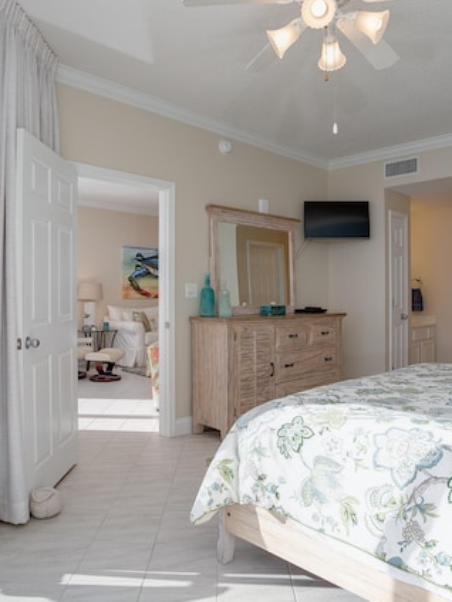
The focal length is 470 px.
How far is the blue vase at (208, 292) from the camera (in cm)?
395.1
